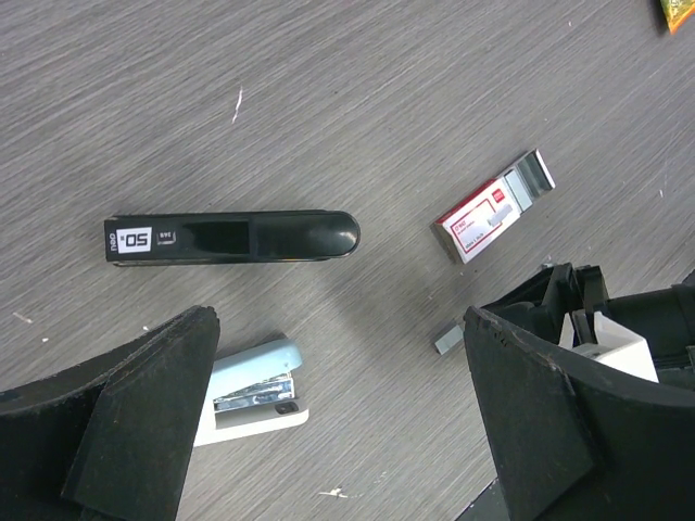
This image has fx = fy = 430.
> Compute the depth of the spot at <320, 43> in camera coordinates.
Approx. 30.5 cm
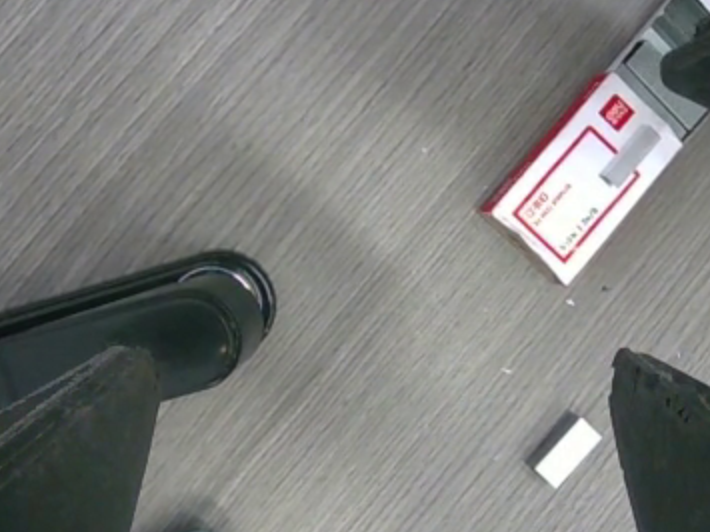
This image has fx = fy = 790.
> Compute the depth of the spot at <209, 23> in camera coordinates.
Approx. 26.4 cm
